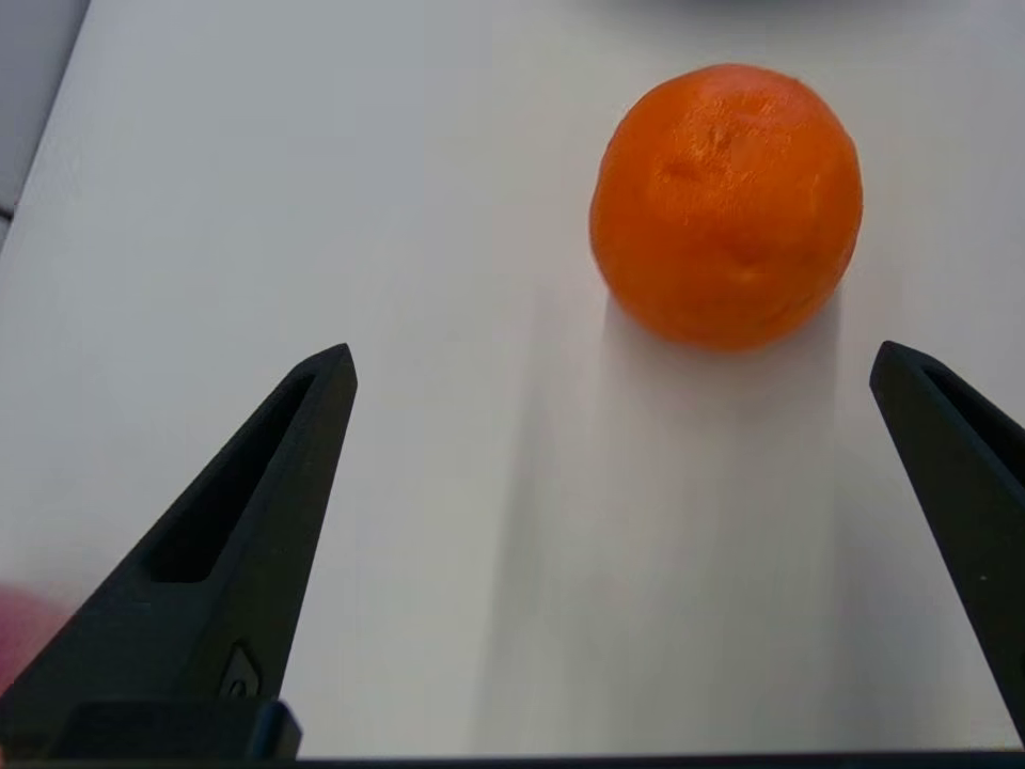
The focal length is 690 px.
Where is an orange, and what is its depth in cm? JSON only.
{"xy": [727, 203], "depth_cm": 16.2}
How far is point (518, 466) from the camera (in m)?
0.228
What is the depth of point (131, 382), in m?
0.258
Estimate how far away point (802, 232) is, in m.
0.164
